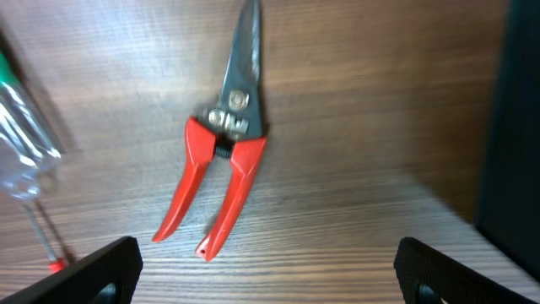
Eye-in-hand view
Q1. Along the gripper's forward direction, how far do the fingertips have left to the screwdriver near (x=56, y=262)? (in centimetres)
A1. Approx. 8.2 centimetres.

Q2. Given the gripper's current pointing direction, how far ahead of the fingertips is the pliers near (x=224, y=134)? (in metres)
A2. Approx. 0.087 metres.

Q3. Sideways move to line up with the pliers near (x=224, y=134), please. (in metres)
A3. Left by 0.028 metres.

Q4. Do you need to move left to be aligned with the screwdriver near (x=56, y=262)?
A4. Yes.

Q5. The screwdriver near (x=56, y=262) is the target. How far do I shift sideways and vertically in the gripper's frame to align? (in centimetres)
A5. Left by 16.7 centimetres, then down by 9.8 centimetres.

